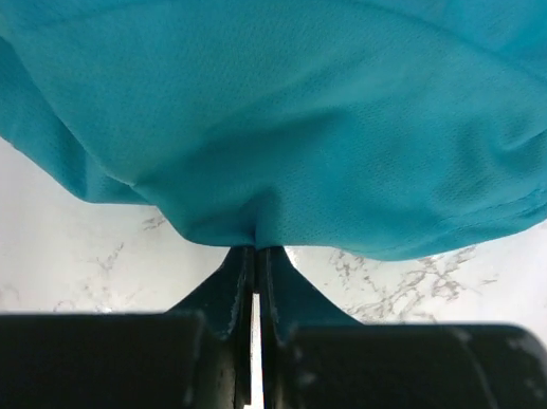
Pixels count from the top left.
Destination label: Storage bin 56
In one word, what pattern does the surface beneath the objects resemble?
Marble
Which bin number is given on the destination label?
Bin 56
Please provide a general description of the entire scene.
A teal piece of fabric with soft folds lies across the upper part of the view, and a dark two-fingered gripper meets its lower edge. Beneath them is a white surface with grey, marble-like veining.
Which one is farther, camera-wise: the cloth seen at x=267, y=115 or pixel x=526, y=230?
pixel x=526, y=230
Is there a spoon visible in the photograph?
No, there is not.
